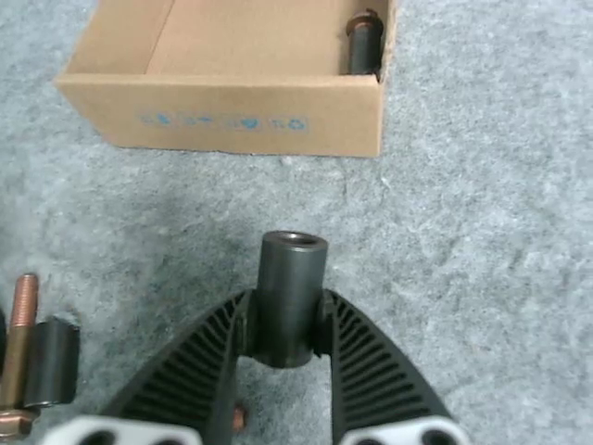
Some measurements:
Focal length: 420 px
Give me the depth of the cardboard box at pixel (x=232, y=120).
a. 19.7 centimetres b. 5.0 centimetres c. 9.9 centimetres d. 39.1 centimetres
a.
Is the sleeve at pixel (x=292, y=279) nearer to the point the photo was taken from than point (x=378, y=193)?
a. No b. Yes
b.
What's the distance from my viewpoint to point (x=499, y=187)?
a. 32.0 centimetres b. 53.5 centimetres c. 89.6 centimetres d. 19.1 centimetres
d.
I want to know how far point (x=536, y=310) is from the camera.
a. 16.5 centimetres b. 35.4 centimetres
a.
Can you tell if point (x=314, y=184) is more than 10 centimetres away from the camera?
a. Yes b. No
a.
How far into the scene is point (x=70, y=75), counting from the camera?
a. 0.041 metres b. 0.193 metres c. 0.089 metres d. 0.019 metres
b.
